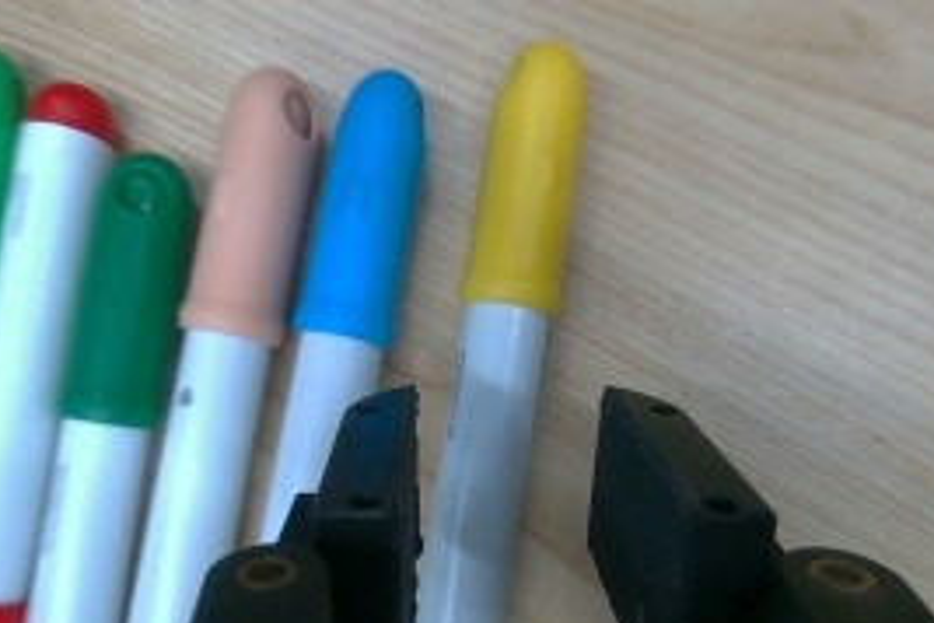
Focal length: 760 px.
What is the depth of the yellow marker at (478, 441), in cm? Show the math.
Real size: about 1.4 cm
Opposite edges: (446, 436), (529, 449)
Apparent size = sqrt((529 - 446)^2 + (449 - 436)^2) = 84 px
Distance = focal length * real size / apparent size = 760 * 1.4 / 84 = 12.7 cm
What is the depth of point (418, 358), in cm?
13.9
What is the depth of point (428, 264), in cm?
14.0
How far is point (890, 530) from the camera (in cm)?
13.5
